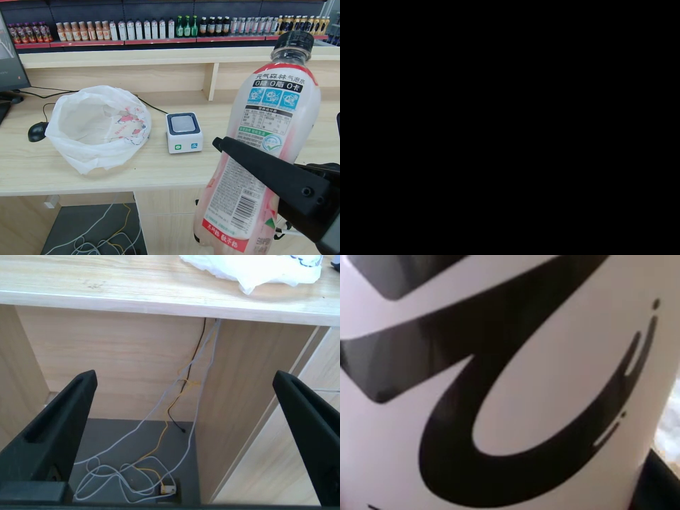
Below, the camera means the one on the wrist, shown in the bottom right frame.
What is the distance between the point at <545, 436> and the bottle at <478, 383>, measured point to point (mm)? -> ~13 mm
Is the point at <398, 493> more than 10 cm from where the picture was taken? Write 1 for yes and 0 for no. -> 0
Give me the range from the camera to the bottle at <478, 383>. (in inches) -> About 2.2 in.
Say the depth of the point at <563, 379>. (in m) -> It's 0.059 m away.
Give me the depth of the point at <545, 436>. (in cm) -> Somewhere near 6.2 cm.
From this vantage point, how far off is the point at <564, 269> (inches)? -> It's 2.1 in away.
